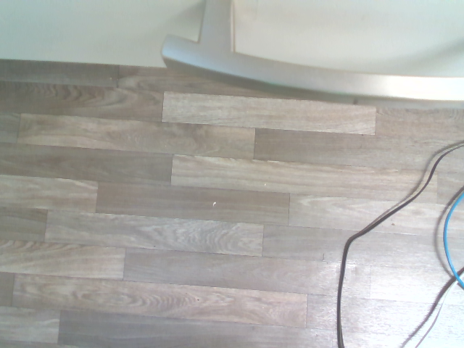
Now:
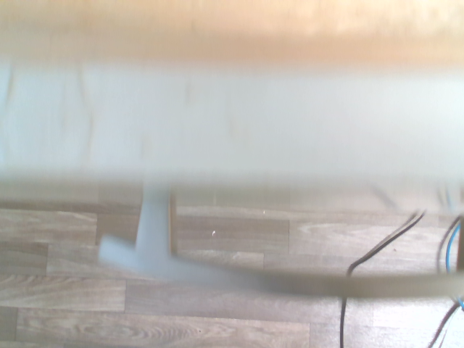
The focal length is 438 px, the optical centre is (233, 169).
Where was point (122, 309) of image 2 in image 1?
[121, 276]
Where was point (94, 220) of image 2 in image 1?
[95, 188]
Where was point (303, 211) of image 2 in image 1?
[304, 184]
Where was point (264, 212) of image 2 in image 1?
[265, 184]
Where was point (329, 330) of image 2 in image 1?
[326, 301]
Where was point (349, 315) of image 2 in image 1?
[347, 286]
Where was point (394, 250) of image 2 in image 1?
[393, 224]
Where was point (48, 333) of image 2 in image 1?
[45, 300]
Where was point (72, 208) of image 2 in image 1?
[72, 175]
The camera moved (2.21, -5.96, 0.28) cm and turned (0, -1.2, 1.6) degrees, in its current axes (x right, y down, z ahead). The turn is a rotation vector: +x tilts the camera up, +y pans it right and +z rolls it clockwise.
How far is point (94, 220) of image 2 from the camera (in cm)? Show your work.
In image 1: (95, 188)
Lens distortion: small
Corrected for the turn = (95, 188) rotated by (0, 1.2, -1.6) degrees = (106, 192)
Shift in y = 192 − 220 = -28 px
Pixels from centre = 192 − 169 = 23 px
Depth = (focal length × move down − pixels from centre × move ahead) / shift = (438 × (-5.96) − 23 × 0.28) / (-28) = (-2610.48 − 6.44) / (-28) = -2616.92 / (-28) = 93.5 cm
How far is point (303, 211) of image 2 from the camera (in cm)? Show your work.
In image 1: (304, 184)
Lens distortion: small
Corrected for the turn = (304, 184) rotated by (0, 1.2, -1.6) degrees = (314, 182)
Shift in y = 182 − 211 = -29 px
Pixels from centre = 182 − 169 = 13 px
Depth = (focal length × move down − pixels from centre × move ahead) / shift = (438 × (-5.96) − 13 × 0.28) / (-29) = (-2610.48 − 3.64) / (-29) = -2614.12 / (-29) = 90.1 cm
